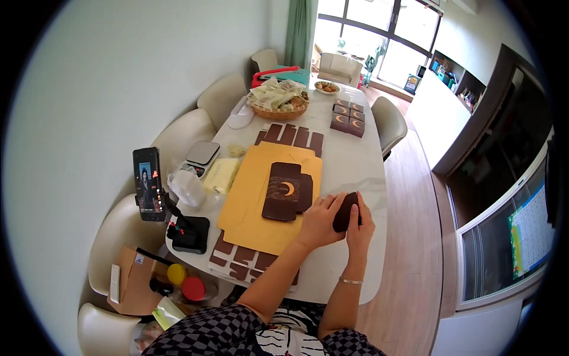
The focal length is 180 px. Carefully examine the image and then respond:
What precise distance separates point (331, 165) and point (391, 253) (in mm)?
1060

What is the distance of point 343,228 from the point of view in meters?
0.398

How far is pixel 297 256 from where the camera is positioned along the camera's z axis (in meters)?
0.374

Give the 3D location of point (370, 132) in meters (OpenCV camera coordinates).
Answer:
(0.473, -0.258, 0.852)

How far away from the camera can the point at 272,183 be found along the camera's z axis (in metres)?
0.601

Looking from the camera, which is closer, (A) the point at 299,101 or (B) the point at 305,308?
(B) the point at 305,308

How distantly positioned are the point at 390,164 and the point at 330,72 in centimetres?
115.3

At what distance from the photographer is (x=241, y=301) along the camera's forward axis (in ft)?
1.089

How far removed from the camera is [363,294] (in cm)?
43.2

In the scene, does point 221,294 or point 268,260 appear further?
point 221,294

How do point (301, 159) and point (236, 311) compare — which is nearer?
point (236, 311)

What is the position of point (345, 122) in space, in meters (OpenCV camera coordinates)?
(0.315, -0.286, 0.814)

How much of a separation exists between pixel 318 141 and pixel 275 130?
19.6 cm

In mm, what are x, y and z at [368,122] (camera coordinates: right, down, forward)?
(494, -336, 909)

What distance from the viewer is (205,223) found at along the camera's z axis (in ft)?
1.743

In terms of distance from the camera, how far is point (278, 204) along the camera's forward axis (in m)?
0.555

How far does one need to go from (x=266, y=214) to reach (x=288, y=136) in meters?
0.383

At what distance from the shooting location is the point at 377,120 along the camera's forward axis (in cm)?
91.9

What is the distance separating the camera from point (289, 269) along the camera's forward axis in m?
0.366

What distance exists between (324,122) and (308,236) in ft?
2.136

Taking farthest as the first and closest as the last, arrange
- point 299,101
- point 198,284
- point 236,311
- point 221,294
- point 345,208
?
point 299,101, point 221,294, point 198,284, point 345,208, point 236,311

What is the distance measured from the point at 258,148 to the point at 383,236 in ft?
1.882

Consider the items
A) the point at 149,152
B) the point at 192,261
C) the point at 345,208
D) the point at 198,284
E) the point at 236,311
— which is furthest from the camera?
the point at 198,284
